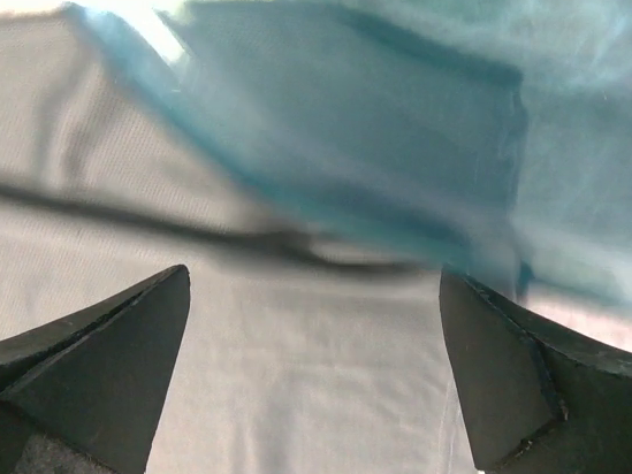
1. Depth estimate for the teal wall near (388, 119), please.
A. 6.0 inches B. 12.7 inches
A
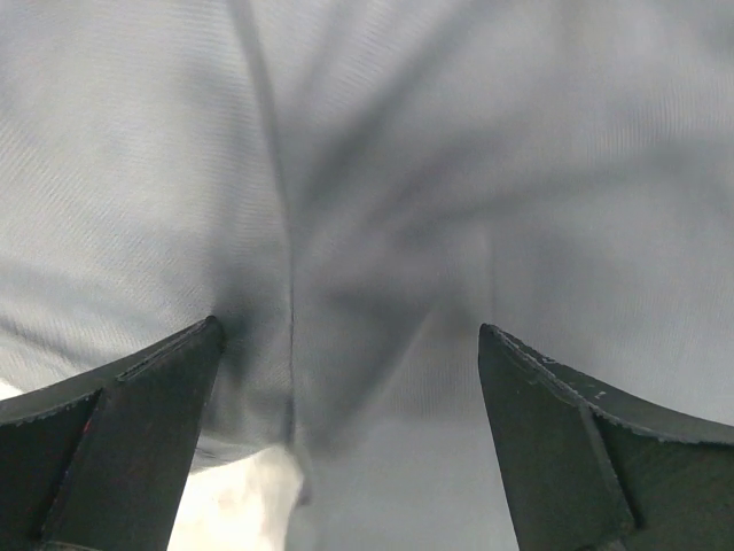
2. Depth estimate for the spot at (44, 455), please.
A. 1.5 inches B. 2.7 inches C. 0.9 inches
B
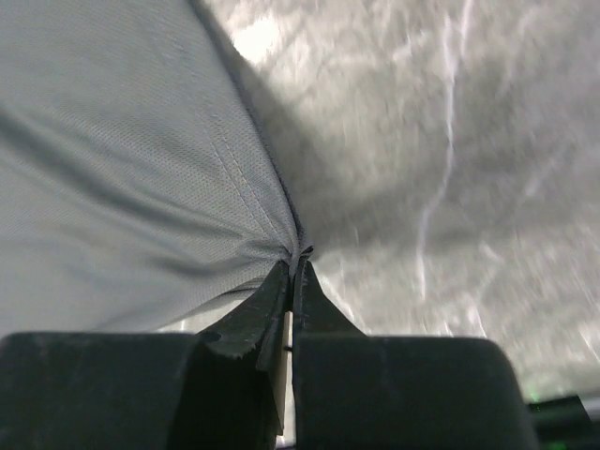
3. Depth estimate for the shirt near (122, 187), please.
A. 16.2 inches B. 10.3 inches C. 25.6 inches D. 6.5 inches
D
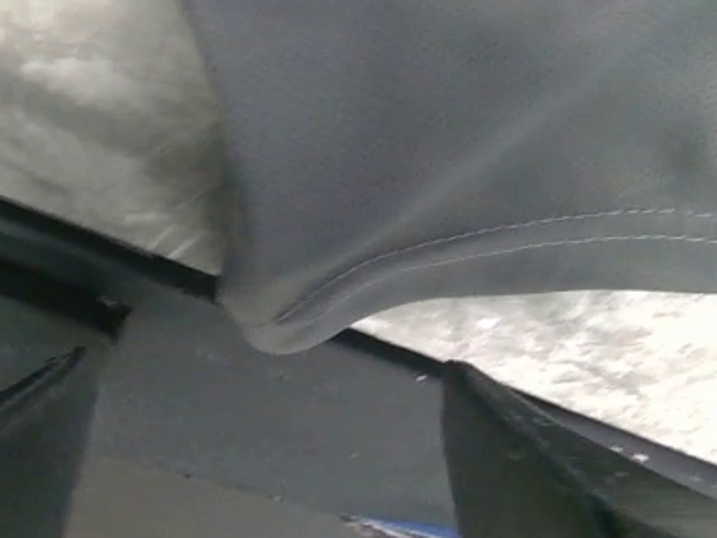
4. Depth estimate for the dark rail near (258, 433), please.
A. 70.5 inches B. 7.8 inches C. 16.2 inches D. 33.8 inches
B
